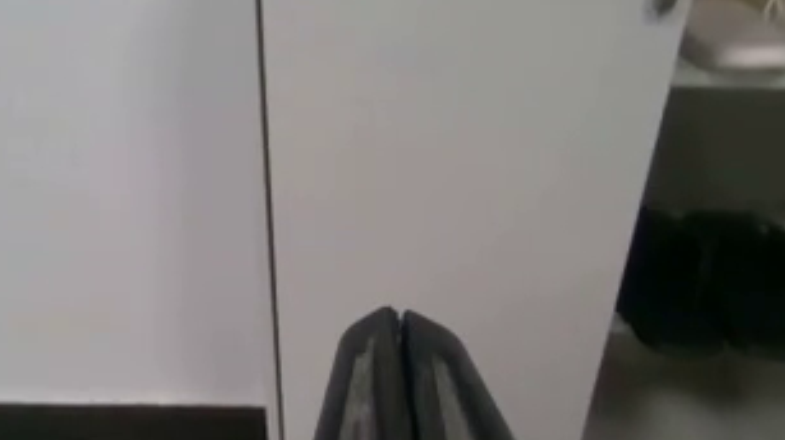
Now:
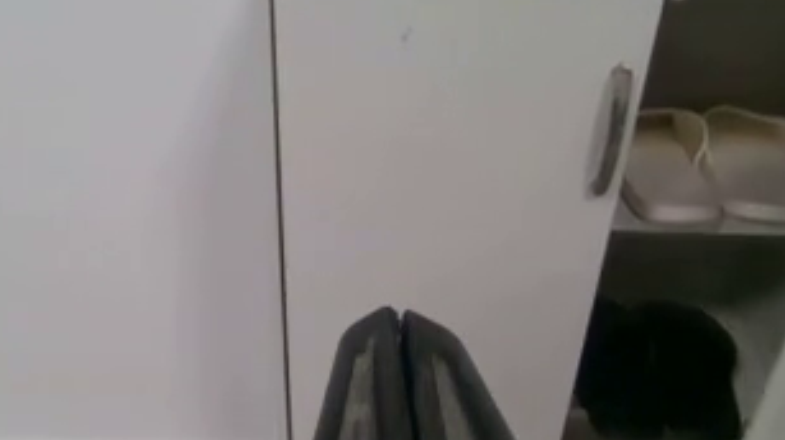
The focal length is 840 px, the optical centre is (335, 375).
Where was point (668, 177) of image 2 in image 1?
[736, 28]
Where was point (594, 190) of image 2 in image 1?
[657, 8]
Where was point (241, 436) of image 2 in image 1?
[226, 383]
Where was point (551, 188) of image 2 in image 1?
[603, 8]
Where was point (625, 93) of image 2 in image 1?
out of view
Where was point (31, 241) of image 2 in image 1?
out of view
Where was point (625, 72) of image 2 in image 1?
out of view
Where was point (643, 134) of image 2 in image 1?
out of view
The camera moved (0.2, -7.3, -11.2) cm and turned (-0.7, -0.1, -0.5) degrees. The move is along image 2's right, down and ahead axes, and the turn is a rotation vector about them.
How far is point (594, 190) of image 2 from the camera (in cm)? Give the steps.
In image 1: (657, 8)
Lens distortion: small
With the camera's turn undone = (657, 8) rotated by (0.7, 0.1, 0.5) degrees = (664, -2)
Shift in y = -2 - 190 = -192 px
Pixels from centre = -2 - 375 = -377 px
Depth = (focal length * move down - pixels from centre * move ahead) / shift = (840 * (-7.3) - (-377) * (-11.2)) / (-192) = (-6132 - 4222.4) / (-192) = -10354.4 / (-192) = 53.9 cm
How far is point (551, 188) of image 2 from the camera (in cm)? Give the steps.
In image 1: (603, 8)
Lens distortion: small
With the camera's turn undone = (603, 8) rotated by (0.7, 0.1, 0.5) degrees = (609, -2)
Shift in y = -2 - 188 = -190 px
Pixels from centre = -2 - 375 = -377 px
Depth = (focal length * move down - pixels from centre * move ahead) / shift = (840 * (-7.3) - (-377) * (-11.2)) / (-190) = (-6132 - 4222.4) / (-190) = -10354.4 / (-190) = 54.5 cm
